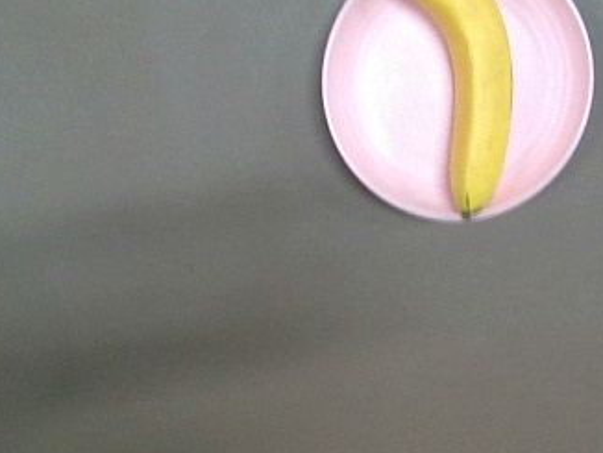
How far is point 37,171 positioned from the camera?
22.10 inches

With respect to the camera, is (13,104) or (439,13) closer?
(439,13)

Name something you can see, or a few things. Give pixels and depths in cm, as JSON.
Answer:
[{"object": "banana", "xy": [476, 67], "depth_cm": 48.8}]

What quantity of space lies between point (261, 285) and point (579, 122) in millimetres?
272

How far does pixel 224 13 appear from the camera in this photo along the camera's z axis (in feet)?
1.747

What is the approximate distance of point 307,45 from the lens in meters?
0.534

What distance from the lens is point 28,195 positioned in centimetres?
56.6

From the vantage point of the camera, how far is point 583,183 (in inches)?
21.38

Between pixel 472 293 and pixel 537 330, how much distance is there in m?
0.064

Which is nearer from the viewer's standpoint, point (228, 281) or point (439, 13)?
point (439, 13)

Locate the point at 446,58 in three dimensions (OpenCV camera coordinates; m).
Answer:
(0.107, -0.123, 0.521)

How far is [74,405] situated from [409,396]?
0.898 ft

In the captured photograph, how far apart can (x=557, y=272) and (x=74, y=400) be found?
1.328 ft

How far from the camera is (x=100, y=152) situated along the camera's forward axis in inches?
21.91

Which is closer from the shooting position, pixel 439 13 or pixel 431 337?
pixel 439 13

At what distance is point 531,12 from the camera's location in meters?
0.505

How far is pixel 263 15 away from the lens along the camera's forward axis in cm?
53.1

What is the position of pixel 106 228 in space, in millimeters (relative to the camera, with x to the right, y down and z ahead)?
(-148, 2, 568)
